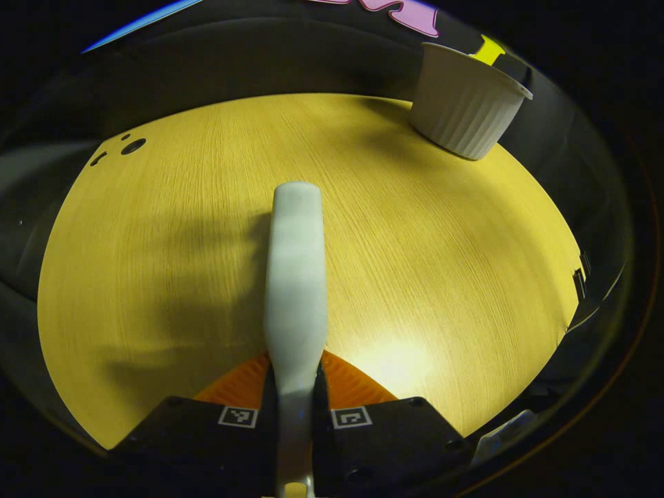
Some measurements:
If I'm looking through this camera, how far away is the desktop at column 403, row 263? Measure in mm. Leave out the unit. 186
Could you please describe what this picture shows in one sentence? A gripper with orange fingers holds a long, pale object over a yellowish wood-grain table, with a white ribbed container standing near the far right edge.
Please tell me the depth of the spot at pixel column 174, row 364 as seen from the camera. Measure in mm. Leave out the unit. 110
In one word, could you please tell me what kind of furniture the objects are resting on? Table
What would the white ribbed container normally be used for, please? Holding food or drink
